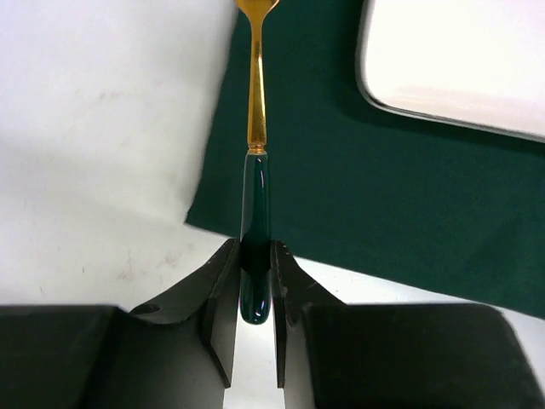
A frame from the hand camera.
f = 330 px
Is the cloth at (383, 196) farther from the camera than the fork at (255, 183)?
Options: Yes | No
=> Yes
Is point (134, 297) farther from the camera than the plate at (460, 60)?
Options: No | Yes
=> Yes
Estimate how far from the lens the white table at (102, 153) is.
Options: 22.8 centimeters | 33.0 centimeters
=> 22.8 centimeters
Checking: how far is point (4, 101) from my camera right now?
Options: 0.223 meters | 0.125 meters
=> 0.223 meters
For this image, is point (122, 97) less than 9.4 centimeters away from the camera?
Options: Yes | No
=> No
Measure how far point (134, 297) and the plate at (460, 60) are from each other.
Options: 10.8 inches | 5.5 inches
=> 10.8 inches
